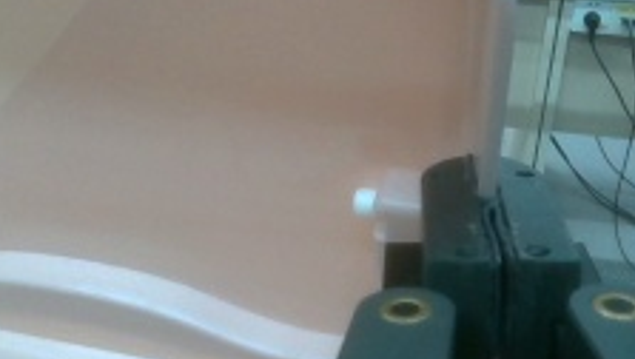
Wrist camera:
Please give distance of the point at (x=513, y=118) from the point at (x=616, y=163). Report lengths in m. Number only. 0.529
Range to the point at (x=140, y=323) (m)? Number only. 0.199
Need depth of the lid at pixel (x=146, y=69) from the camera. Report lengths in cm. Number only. 18.6
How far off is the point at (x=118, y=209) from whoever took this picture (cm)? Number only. 20.3
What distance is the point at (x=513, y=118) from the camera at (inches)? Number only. 60.2
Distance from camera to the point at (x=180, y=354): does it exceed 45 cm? no
